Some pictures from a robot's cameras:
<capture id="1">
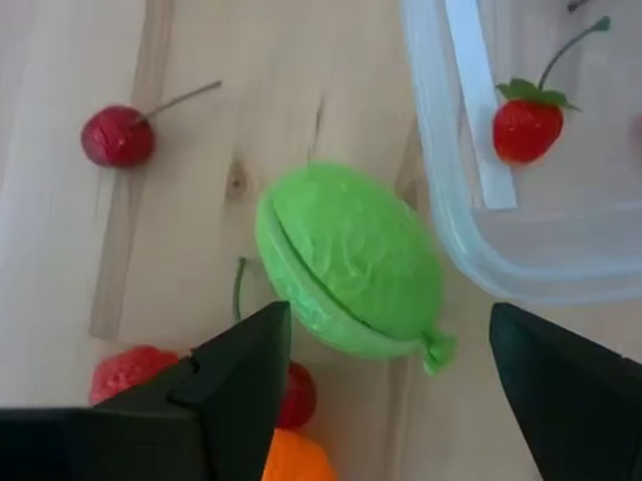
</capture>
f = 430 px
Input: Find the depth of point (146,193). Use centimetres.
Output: 17.4
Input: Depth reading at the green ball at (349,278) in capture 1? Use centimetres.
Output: 12.1
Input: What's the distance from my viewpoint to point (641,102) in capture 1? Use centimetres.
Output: 16.3
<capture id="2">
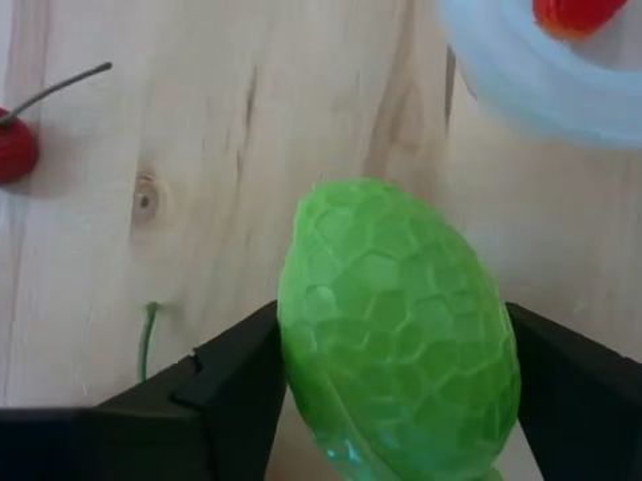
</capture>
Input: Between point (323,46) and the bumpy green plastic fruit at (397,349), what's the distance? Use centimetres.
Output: 9.0
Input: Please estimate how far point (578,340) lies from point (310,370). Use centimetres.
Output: 5.1
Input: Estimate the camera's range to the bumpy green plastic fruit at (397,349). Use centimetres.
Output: 7.3
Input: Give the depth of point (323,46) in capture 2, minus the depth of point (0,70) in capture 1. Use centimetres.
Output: -5.9
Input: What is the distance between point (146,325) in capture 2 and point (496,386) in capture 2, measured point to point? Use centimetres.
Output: 9.7
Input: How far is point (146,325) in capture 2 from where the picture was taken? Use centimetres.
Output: 12.8
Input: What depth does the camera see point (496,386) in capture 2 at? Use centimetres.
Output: 7.4
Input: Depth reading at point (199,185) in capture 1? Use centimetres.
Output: 17.3
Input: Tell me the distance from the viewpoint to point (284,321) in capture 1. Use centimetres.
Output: 9.6
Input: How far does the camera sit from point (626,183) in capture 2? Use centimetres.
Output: 11.0
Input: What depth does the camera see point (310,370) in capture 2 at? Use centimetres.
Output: 7.8
